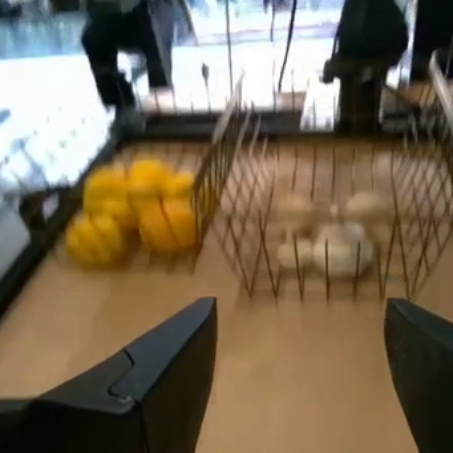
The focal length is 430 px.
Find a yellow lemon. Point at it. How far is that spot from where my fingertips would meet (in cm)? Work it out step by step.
Where the fingertips would meet: pixel (302, 318), depth ≈ 11.0 cm
Yellow lemon: pixel (166, 218), depth ≈ 44.9 cm
Ahead = object depth - fingertip depth = 44.9 - 11.0 = 33.9 cm
Right of the fingertips ≈ -11.0 cm
Down from the fingertips ≈ -4.5 cm
Straight-line distance = √(ahead² + right² + down²) = √(33.9² + (-11.0)² + (-4.5)²) = 35.9 cm
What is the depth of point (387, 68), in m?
0.539
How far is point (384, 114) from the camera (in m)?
0.605
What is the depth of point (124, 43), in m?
2.045
